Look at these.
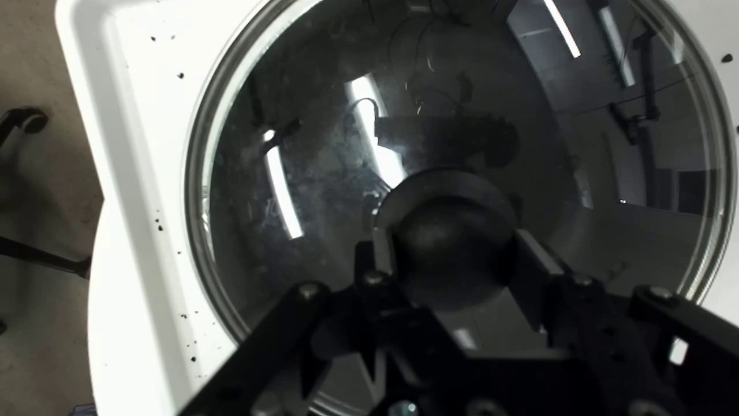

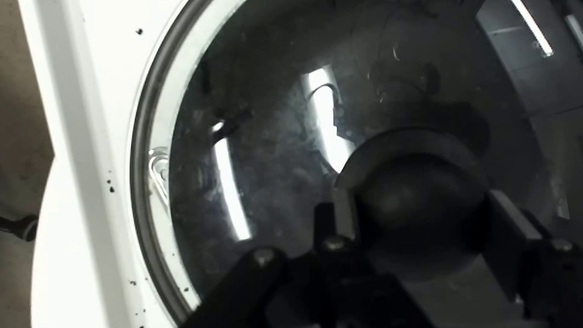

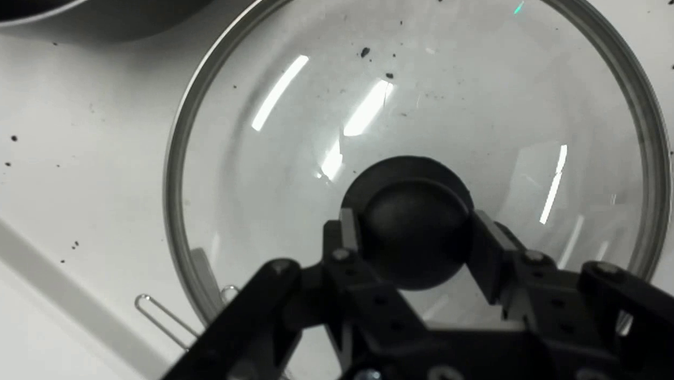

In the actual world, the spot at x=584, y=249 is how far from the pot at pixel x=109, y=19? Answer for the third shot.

Measured point to point, the spot at x=584, y=249 and the pot at pixel x=109, y=19 are 30.6cm apart.

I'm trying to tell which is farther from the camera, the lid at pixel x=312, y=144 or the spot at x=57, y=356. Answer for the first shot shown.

Checking the lid at pixel x=312, y=144 against the spot at x=57, y=356, the farther from the camera turns out to be the spot at x=57, y=356.

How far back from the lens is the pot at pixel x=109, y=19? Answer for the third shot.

The depth of the pot at pixel x=109, y=19 is 18.1cm.

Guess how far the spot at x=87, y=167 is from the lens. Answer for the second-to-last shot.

Measured from the camera, the spot at x=87, y=167 is 40.0cm away.

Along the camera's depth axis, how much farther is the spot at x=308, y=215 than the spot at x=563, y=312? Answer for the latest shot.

Taking the spot at x=563, y=312 as the reference, the spot at x=308, y=215 is farther away by 18.4cm.

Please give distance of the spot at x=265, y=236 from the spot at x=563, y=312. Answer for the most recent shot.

The real-world distance between the spot at x=265, y=236 and the spot at x=563, y=312 is approximately 21.8cm.

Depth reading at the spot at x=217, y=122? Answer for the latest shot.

The spot at x=217, y=122 has a depth from the camera of 26.9cm.

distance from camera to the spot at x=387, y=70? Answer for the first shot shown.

The distance between the lens and the spot at x=387, y=70 is 20.3cm.

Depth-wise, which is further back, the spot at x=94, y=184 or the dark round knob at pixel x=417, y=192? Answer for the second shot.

Comparing the dark round knob at pixel x=417, y=192 and the spot at x=94, y=184, the more distant object is the spot at x=94, y=184.

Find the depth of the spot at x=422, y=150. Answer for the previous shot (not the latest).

From the lens, the spot at x=422, y=150 is about 15.9cm away.

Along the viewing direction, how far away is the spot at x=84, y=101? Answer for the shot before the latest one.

The spot at x=84, y=101 sits 40.0cm from the camera.

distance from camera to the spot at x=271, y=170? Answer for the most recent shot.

Relative to the camera, the spot at x=271, y=170 sits at a depth of 27.3cm.

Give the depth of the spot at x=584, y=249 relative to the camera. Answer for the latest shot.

Relative to the camera, the spot at x=584, y=249 sits at a depth of 26.3cm.

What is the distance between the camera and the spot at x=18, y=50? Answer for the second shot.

Looking through the camera, the spot at x=18, y=50 is about 137.1cm away.

